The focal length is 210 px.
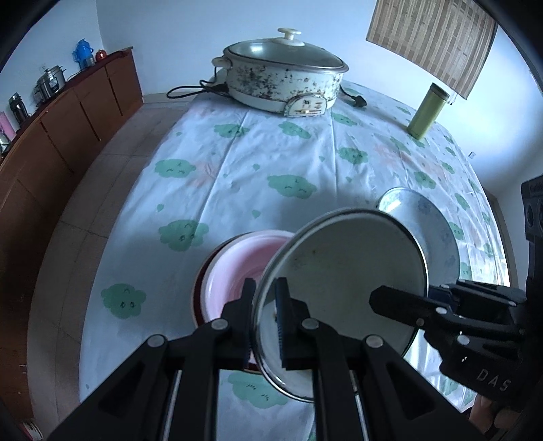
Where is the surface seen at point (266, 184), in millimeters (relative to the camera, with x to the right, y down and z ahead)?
(1, -68, 295)

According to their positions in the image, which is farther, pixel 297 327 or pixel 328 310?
pixel 328 310

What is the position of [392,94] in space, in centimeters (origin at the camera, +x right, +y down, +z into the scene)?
(116.1, -126.3, 132.5)

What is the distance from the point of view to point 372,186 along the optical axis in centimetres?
31.8

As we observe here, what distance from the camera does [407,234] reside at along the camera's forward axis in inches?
4.04

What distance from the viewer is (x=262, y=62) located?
27.9 cm

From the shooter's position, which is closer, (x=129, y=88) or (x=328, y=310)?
(x=328, y=310)

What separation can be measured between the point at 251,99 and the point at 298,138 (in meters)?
0.13

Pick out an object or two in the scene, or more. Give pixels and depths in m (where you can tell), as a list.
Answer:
- green flask [428,112]
- pink bowl [234,268]: 0.185 m
- electric pot [282,78]: 0.301 m
- table [238,163]: 0.311 m

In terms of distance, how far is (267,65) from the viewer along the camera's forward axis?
283 mm

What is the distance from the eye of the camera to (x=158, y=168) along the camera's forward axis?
29.3 centimetres

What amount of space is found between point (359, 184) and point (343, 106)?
0.28 m

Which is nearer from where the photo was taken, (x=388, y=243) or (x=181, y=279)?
(x=388, y=243)

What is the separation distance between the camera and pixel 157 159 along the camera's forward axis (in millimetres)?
301

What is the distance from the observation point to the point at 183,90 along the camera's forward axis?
5.537ft

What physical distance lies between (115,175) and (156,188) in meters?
1.48

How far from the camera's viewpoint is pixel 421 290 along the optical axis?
97 mm

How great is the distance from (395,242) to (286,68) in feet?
1.13
